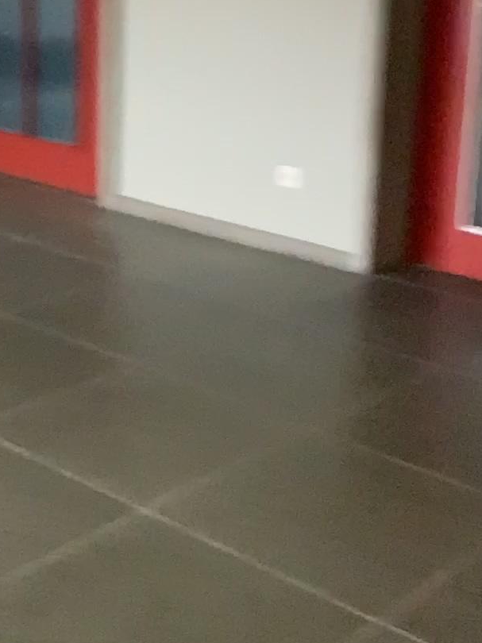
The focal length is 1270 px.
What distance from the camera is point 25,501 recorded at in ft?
10.4

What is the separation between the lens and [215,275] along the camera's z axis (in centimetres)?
497

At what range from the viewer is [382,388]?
3.97 m

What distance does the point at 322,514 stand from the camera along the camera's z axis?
10.5 feet

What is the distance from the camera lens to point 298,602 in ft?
9.24

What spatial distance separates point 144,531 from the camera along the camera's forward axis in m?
3.07

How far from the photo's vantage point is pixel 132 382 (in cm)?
393
